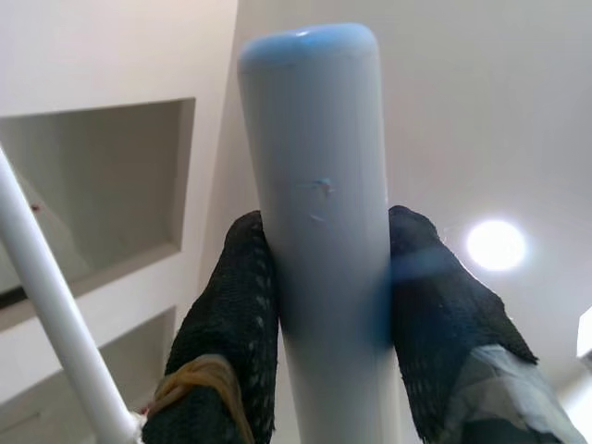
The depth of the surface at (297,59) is 6.1 cm.
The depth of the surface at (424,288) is 6.4 cm.
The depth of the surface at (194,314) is 6.1 cm.
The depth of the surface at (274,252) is 7.6 cm.
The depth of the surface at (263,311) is 6.4 cm.
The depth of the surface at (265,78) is 6.3 cm.
